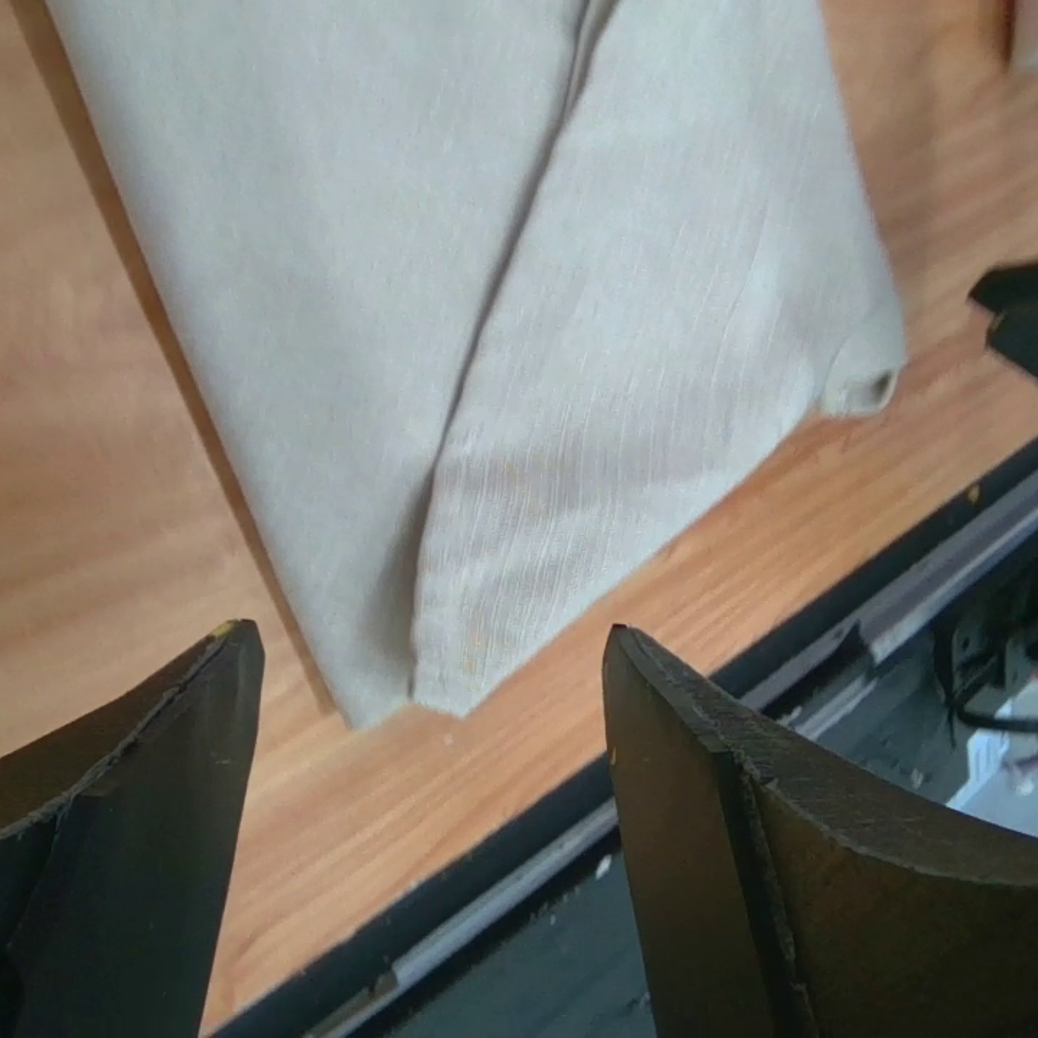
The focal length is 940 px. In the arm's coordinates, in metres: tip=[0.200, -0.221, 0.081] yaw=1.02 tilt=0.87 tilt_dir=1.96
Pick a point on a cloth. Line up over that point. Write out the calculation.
Cloth: pixel (502, 214)
Where the gripper would land: (231, 549)
Error right in the image ~ 0.076 m
Error up in the image ~ 0.079 m
Image right, in the arm's axes = (cos(yaw), sin(yaw)) = (cos(1.02), sin(1.02)) = (0.523, 0.852)
Image up, in the arm's axes = (-sin(yaw), cos(yaw)) = (-0.852, 0.523)
Move = error right * image right + error up * image up = 0.076 * (0.523, 0.852) + 0.079 * (-0.852, 0.523) = (-0.028, 0.106) m
Target = tip + move = (0.200, -0.221) + (-0.028, 0.106) = (0.172, -0.115) m
Length of the move = sqrt((-0.028)**2 + 0.106**2) = 0.110 m
Lined up already (within 0.02 m)? 0.110 >= 0.02, so no
